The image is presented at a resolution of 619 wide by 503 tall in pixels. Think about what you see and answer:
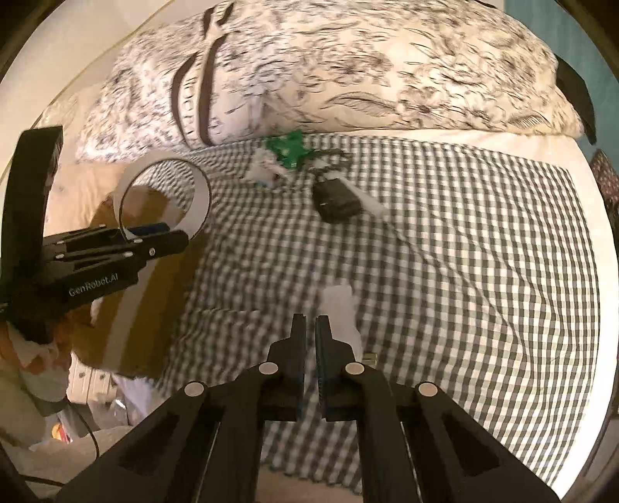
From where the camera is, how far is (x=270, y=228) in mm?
357

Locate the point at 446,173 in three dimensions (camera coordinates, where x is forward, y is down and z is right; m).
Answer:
(0.311, -0.134, 0.213)

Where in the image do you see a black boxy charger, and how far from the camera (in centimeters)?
(335, 197), 31.1 centimeters

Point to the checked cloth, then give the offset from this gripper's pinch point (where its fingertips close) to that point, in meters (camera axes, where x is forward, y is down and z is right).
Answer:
(484, 271), offset (0.113, -0.022, 0.218)

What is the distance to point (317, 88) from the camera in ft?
1.141

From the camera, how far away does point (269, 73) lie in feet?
1.178

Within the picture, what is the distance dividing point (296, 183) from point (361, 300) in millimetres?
221

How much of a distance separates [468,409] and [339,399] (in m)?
0.242

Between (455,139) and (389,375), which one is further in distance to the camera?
(455,139)

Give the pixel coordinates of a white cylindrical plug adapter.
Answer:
(342, 310)

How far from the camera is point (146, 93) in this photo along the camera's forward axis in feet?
1.428

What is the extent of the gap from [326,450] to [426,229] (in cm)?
30.5

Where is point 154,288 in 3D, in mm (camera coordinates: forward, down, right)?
(284, 41, -219)

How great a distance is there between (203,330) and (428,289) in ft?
1.013

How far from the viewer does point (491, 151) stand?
0.942 feet

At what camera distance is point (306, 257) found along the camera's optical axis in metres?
0.322

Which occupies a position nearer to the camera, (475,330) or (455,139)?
(475,330)

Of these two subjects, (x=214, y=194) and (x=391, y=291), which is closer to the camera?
(x=391, y=291)

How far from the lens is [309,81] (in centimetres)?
34.4

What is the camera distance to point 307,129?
0.406 m

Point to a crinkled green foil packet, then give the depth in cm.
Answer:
[288,153], 37.5 cm
